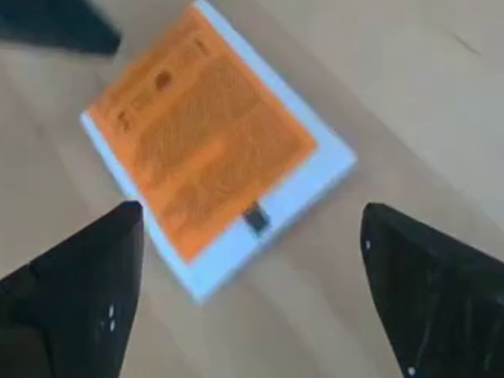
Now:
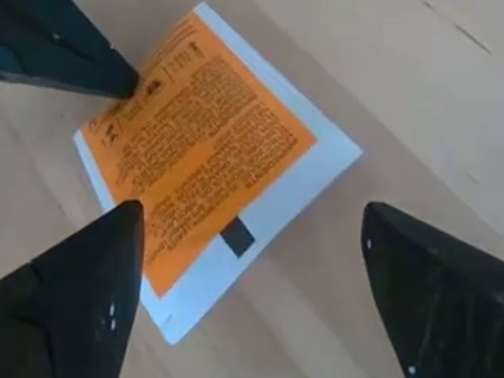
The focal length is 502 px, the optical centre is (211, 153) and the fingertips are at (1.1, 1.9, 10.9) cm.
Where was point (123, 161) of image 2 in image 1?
[138, 151]
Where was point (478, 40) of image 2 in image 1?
[470, 46]
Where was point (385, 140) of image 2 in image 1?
[386, 140]
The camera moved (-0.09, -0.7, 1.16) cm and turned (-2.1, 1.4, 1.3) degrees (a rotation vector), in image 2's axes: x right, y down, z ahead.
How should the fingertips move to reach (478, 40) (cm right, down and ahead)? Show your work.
Match in image 1: (470, 46)
Lens distortion: small
Without the rotation = (470, 46) rotated by (2.1, -1.4, -1.3) degrees = (454, 22)
Disparity in x = 454 - 478 = -24 px
Pixels from centre = 454 - 211 = 243 px
Depth = (focal length × move right - pixels from centre × move ahead) / disparity = (502 × (-0.09) - 243 × 1.16) / (-24) = (-45.18 - 281.88) / (-24) = -327.06 / (-24) = 13.6 cm
Right of the camera = (x - centre x) × depth / focal length = (478 - 211) × 13.6 / 502 = 7.2 cm
Down from the camera = (y - centre y) × depth / focal length = (40 - 153) × 13.6 / 502 = -3.1 cm
Offset = (right, down, depth) - fingertips = (7.2, -3.1, 13.6) - (1.1, 1.9, 10.9) = (6.1, -5.0, 2.7) cm
Between the fingers? no
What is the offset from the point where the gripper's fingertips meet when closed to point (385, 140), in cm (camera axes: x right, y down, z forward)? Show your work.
Match in image 1: (386, 140)
Lens distortion: small
Without the rotation = (386, 140) rotated by (2.1, -1.4, -1.3) degrees = (372, 118)
Disparity in y = 118 - 140 = -22 px
Pixels from centre = 118 - 153 = -35 px
Depth = (focal length × move down - pixels from centre × move ahead) / disparity = (502 × (-0.7) - (-35) × 1.16) / (-22) = (-351.4 - (-40.6)) / (-22) = -310.8 / (-22) = 14.1 cm
Right of the camera = (x - centre x) × depth / focal length = (385 - 211) × 14.1 / 502 = 4.9 cm
Down from the camera = (y - centre y) × depth / focal length = (140 - 153) × 14.1 / 502 = -0.4 cm
Offset = (right, down, depth) - fingertips = (4.9, -0.4, 14.1) - (1.1, 1.9, 10.9) = (3.8, -2.3, 3.2) cm
Between the fingers? no
